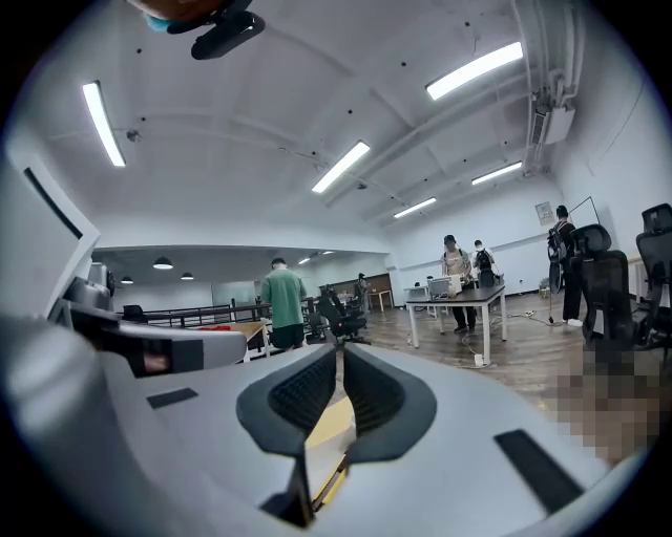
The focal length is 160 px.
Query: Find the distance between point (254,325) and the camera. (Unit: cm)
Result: 190.1
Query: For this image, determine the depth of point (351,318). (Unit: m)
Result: 2.816
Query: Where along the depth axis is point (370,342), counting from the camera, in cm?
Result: 266.8
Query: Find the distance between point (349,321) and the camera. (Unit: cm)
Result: 271.3
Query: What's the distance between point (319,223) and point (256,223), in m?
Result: 1.560
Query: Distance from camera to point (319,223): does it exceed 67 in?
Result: yes
